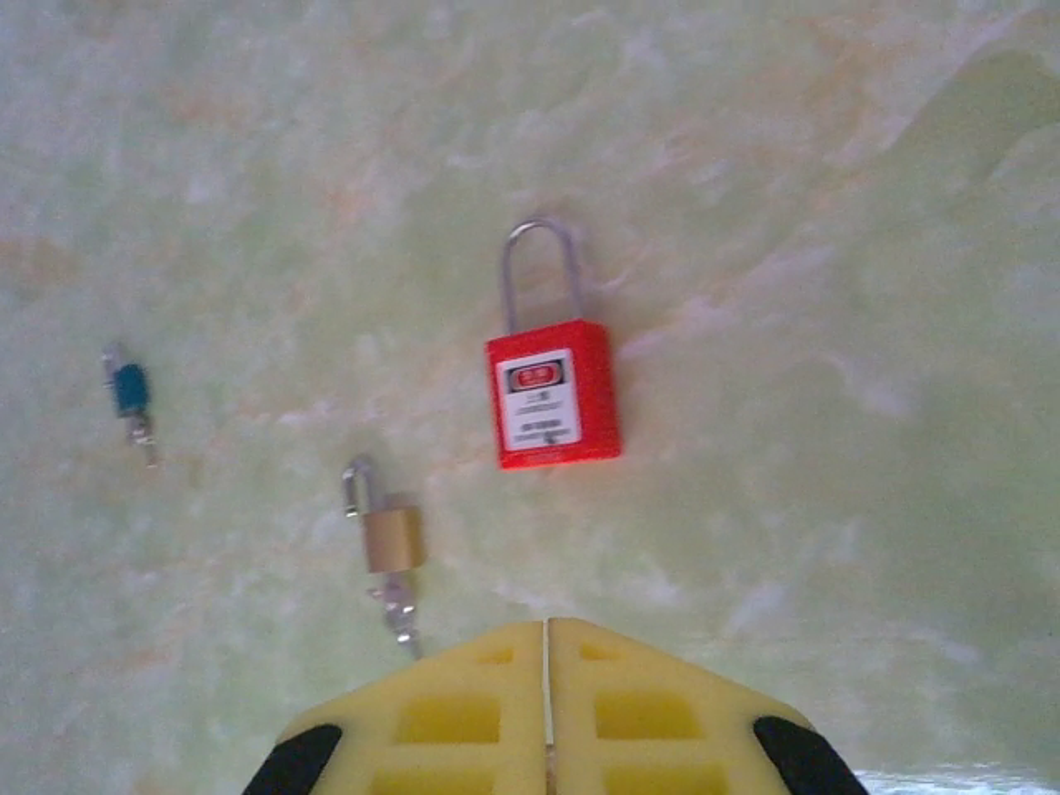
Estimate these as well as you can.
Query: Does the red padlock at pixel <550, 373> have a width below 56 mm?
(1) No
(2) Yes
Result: 2
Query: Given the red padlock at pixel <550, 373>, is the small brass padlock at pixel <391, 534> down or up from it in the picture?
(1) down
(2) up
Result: 1
